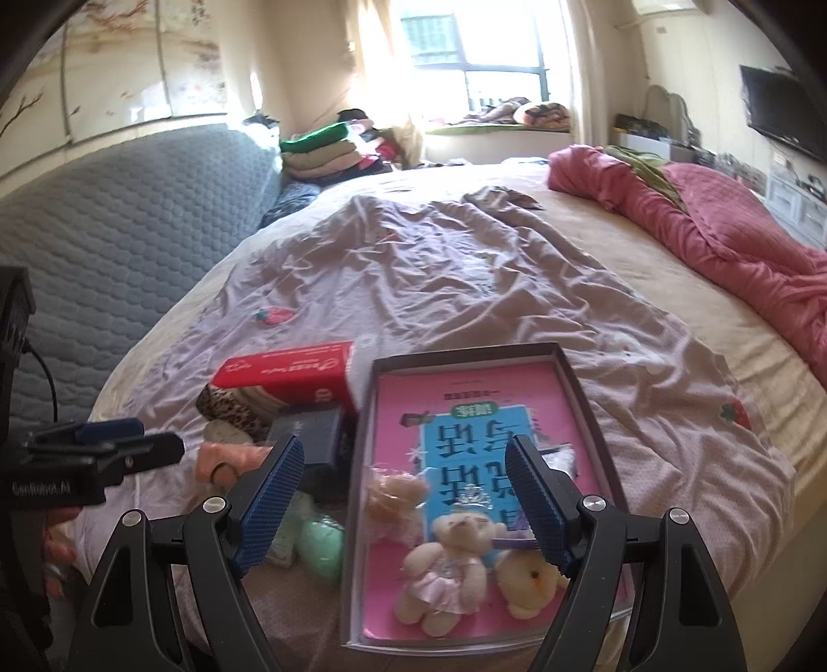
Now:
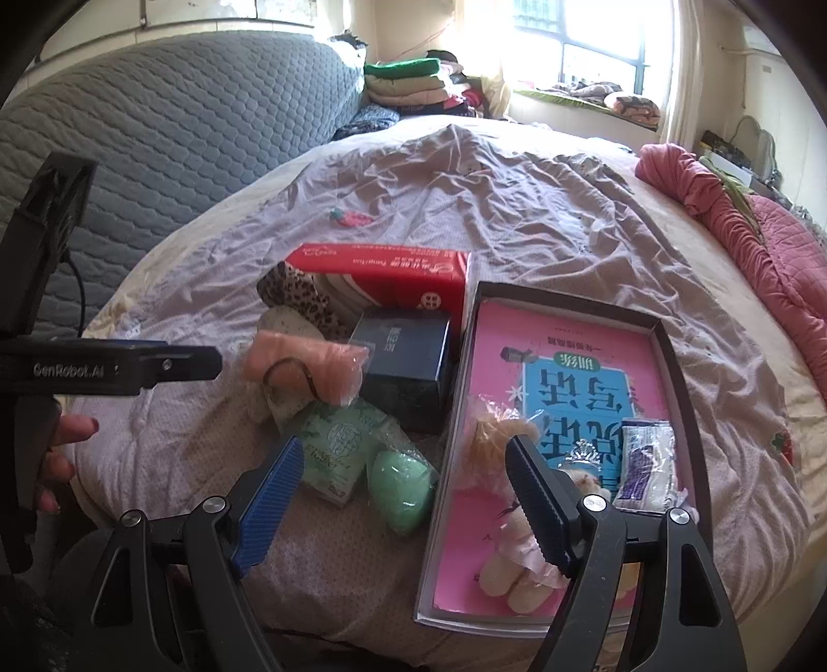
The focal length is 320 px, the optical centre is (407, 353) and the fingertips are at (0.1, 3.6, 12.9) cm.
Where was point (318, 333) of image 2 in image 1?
[246, 436]
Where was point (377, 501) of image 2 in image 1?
[304, 560]
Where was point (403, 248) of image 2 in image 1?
[300, 351]
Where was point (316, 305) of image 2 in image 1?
[240, 416]
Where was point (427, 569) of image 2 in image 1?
[348, 607]
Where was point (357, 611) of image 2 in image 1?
[315, 646]
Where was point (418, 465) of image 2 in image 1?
[326, 528]
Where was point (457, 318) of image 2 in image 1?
[348, 404]
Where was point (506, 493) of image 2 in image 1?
[405, 540]
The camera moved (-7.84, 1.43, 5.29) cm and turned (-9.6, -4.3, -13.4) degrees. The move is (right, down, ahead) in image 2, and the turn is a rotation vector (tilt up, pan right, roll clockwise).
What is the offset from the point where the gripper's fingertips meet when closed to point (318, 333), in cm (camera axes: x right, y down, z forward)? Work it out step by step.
Match in image 1: (246, 436)
Lens distortion: too large to triangulate
Depth ≈ 25.8 cm
Right of the camera ≈ -7.4 cm
Down from the camera ≈ -1.7 cm
Offset = (right, down, depth) - fingertips = (-7.4, -1.7, 25.8) - (0.1, 3.6, 12.9) = (-7.5, -5.3, 12.9) cm
Between the fingers? no
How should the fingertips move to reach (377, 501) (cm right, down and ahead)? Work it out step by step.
Match in image 1: (304, 560)
Lens distortion: too large to triangulate
Depth ≈ 18.1 cm
Right of the camera ≈ -1.8 cm
Down from the camera ≈ 9.1 cm
Offset = (right, down, depth) - fingertips = (-1.8, 9.1, 18.1) - (0.1, 3.6, 12.9) = (-1.9, 5.5, 5.2) cm
Between the fingers? no
